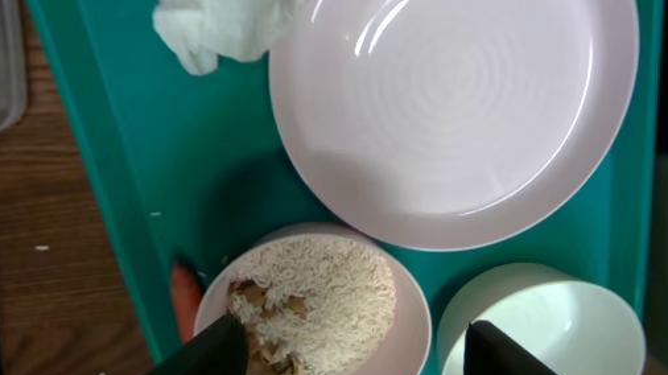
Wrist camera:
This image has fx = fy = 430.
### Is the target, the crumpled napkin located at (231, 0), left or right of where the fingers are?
left

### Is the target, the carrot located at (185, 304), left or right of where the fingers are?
left

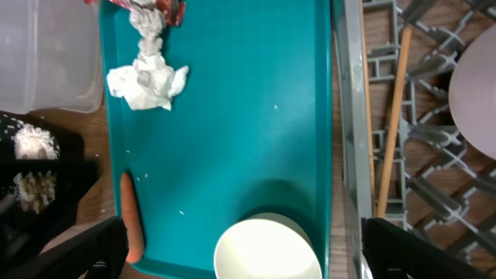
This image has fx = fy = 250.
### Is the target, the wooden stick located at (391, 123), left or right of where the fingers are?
right

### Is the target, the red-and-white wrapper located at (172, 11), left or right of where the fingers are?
left

